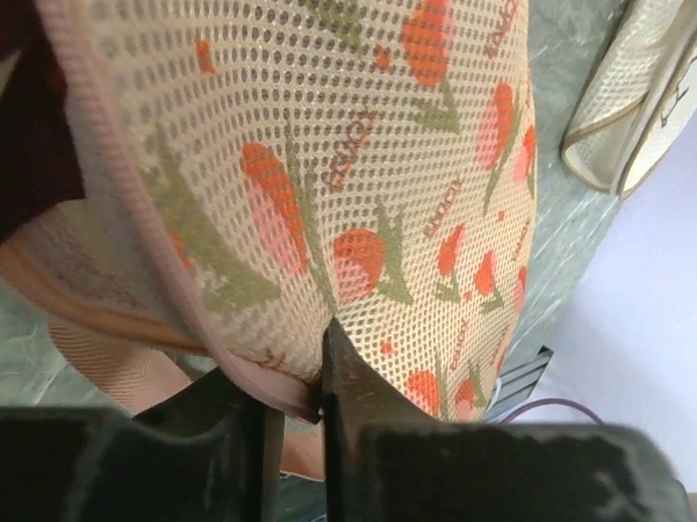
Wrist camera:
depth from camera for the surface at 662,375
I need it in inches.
Approximately 23 in.
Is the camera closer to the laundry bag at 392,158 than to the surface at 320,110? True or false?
false
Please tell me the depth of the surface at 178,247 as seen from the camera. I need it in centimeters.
It's roughly 8 cm from the lens.
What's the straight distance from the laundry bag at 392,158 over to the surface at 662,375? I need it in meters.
0.59 m or so.
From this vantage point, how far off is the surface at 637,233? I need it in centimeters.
I'd estimate 60 cm.
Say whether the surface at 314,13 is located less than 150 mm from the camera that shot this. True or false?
true
